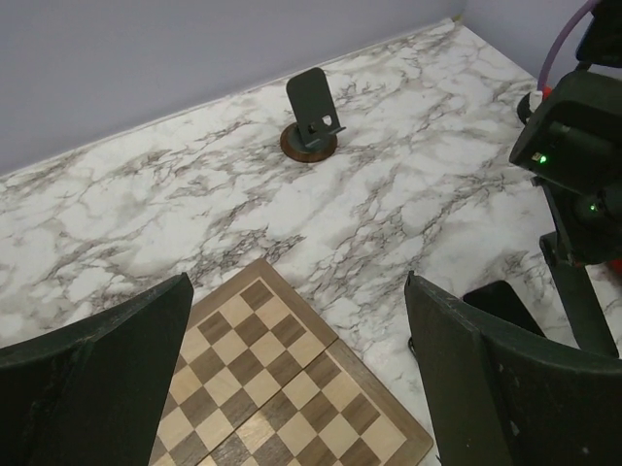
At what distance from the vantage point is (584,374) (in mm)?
53

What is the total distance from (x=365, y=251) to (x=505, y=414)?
0.450 m

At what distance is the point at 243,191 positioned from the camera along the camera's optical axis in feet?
1.891

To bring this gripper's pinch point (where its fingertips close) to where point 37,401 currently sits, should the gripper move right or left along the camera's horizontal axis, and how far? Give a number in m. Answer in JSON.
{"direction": "left", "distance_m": 0.043}

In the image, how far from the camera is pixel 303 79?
0.533 m

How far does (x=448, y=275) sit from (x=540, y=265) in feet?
0.425

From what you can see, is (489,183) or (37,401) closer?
(37,401)

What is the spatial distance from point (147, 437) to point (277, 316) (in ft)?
1.110

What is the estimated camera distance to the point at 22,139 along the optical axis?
0.578 meters

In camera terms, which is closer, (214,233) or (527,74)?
(214,233)

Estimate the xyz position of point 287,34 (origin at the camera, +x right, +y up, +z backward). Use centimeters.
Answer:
(-4.7, 36.1, -67.2)

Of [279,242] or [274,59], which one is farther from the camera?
[274,59]

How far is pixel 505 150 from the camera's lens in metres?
0.621

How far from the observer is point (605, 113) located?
0.232 m

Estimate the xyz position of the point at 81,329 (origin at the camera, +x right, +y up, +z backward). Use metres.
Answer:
(-0.056, -0.022, -0.091)

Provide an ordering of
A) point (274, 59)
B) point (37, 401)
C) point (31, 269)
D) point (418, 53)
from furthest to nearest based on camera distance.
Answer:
point (418, 53), point (274, 59), point (31, 269), point (37, 401)

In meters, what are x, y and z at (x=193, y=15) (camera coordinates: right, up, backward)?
(-0.181, 0.337, -0.570)

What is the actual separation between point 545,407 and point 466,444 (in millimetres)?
39

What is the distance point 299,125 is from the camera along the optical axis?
55.4 centimetres

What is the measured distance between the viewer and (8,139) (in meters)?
0.568

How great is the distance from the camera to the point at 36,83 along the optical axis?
532mm

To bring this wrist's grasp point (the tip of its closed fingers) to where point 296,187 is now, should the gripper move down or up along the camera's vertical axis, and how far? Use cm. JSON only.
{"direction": "up", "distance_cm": 9.4}

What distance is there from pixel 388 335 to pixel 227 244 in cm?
24.6

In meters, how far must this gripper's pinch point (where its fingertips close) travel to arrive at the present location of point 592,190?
0.238

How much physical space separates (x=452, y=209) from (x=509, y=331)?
19.66 inches

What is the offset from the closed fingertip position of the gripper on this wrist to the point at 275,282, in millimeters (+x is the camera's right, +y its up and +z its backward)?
(-41, -36, -322)

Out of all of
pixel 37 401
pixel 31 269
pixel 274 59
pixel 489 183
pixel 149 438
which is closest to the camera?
pixel 37 401
